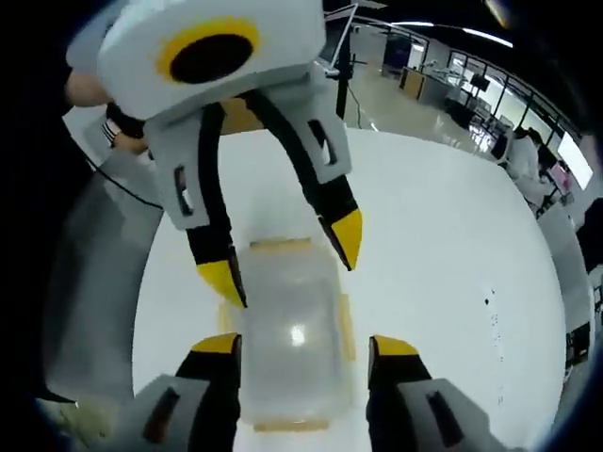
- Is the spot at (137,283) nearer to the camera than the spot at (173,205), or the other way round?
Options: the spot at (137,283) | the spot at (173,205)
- the spot at (173,205)
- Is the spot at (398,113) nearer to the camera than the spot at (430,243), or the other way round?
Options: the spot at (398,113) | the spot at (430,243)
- the spot at (430,243)
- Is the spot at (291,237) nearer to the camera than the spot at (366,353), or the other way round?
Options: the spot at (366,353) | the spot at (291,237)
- the spot at (366,353)
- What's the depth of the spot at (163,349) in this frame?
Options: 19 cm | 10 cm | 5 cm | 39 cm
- 19 cm
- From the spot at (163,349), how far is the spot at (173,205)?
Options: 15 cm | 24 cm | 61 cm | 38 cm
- 24 cm
